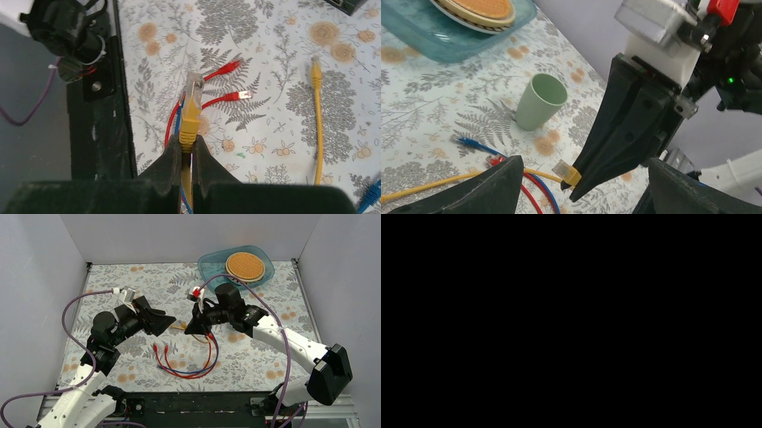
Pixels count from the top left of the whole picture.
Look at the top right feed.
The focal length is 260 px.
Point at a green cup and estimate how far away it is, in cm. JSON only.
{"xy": [539, 100], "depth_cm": 45.1}
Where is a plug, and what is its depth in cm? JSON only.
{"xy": [562, 170], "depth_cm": 21.0}
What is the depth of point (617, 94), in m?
0.21
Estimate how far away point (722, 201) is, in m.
0.08
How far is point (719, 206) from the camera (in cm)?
7.8
